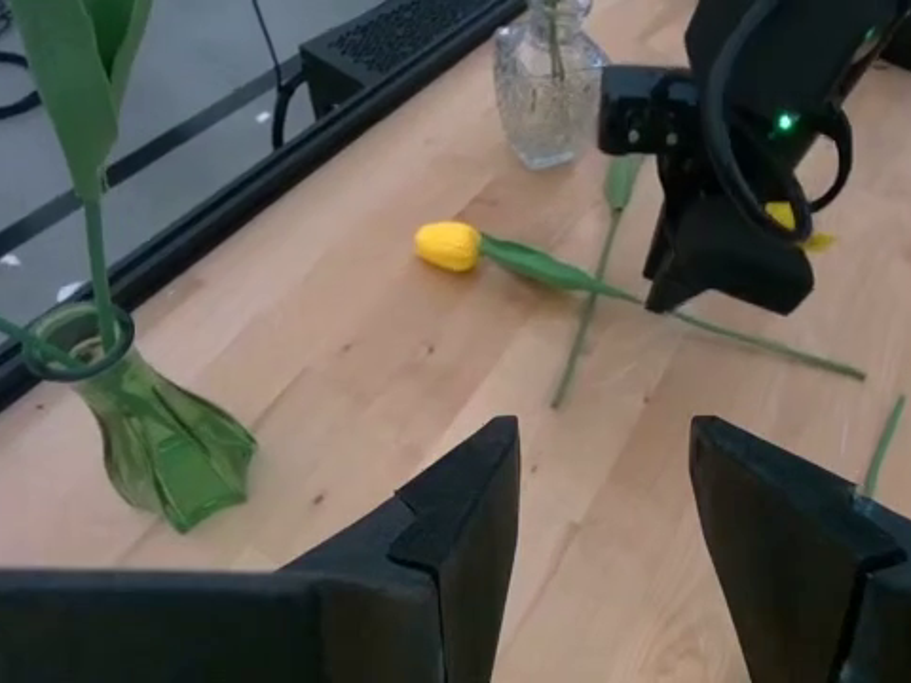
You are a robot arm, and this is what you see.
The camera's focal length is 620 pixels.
> How wide is the yellow tulip at (445,245), for grasping purposes, in cm?
approx. 4.4 centimeters
> distance from camera to the yellow tulip at (445,245), in cm?
approx. 40.6 centimeters
